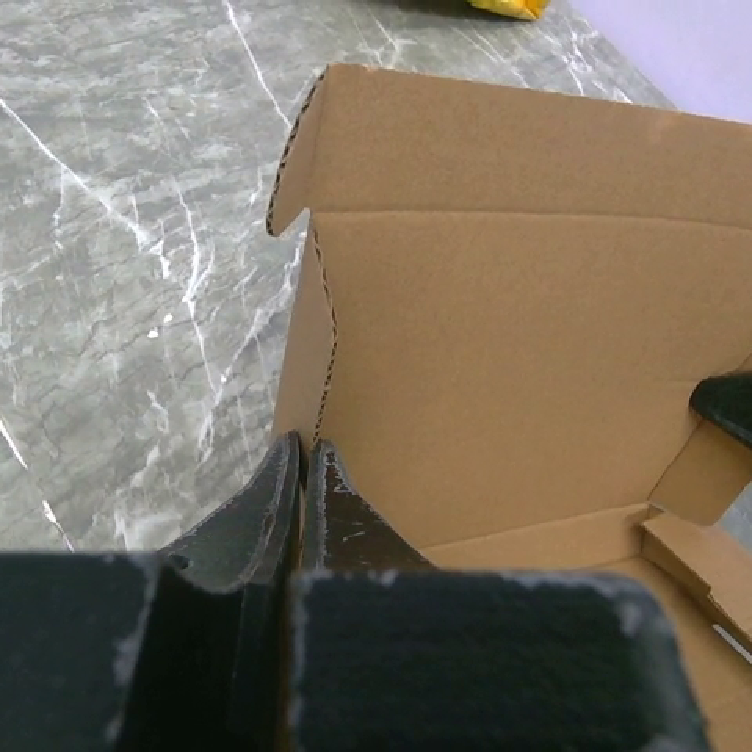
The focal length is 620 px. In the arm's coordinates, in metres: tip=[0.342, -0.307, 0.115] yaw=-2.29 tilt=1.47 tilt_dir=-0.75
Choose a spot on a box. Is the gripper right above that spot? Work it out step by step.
Box: pixel (535, 265)
Going straight down, the gripper lands at: (312, 452)
Offset right in the image ≈ 0.053 m
Offset up in the image ≈ 0.052 m
Image right, in the arm's axes = (cos(yaw), sin(yaw)) = (cos(-2.29), sin(-2.29)) = (-0.659, -0.752)
Image up, in the arm's axes = (-sin(yaw), cos(yaw)) = (0.752, -0.659)
Move = offset right × image right + offset up × image up = 0.053 × (-0.659, -0.752) + 0.052 × (0.752, -0.659) = (0.004, -0.074) m
Goal = tip + move = (0.342, -0.307) + (0.004, -0.074) = (0.346, -0.381) m
Distance to move = √(0.004² + (-0.074)²) = 0.074 m
Lined up (within 0.02 m)? 0.074 ≥ 0.02, so no
